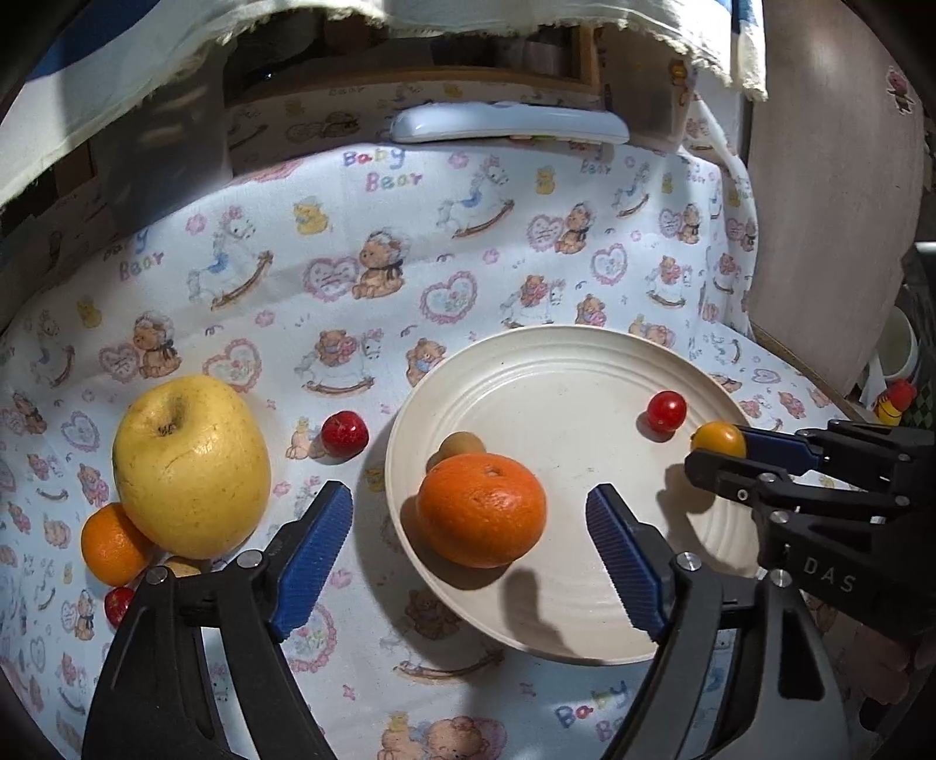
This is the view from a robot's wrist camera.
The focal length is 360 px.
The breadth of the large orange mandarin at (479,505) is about 5 cm.
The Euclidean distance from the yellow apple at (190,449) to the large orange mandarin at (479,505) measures 12 cm.
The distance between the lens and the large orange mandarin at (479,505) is 12 cm.
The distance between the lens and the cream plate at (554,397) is 21 cm.
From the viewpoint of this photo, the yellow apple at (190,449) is 11 cm away.
